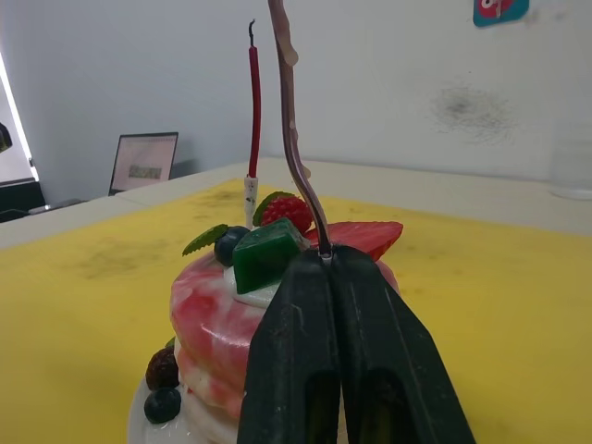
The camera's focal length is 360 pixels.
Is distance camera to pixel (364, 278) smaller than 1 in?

No

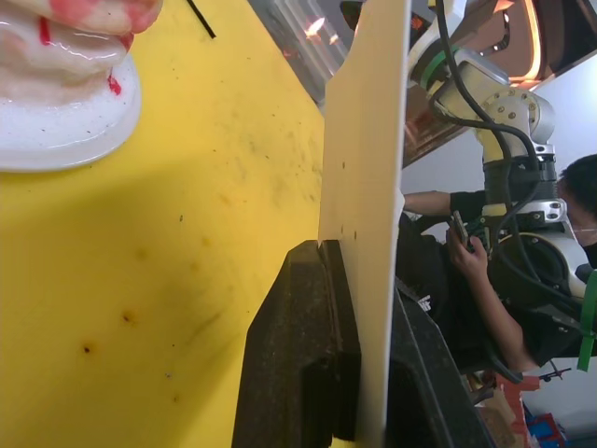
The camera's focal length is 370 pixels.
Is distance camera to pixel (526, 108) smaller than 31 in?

Yes

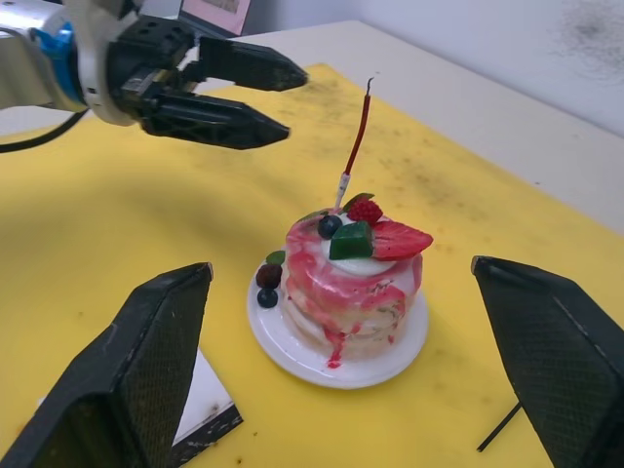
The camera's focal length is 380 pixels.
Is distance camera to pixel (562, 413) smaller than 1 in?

No

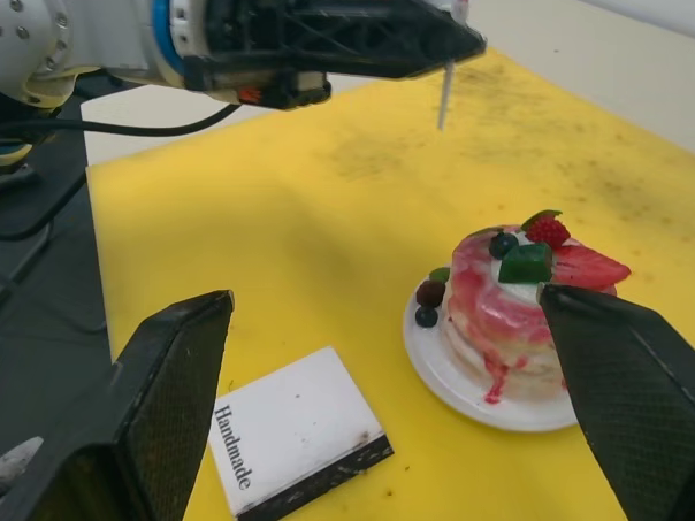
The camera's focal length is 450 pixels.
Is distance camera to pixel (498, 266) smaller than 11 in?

Yes

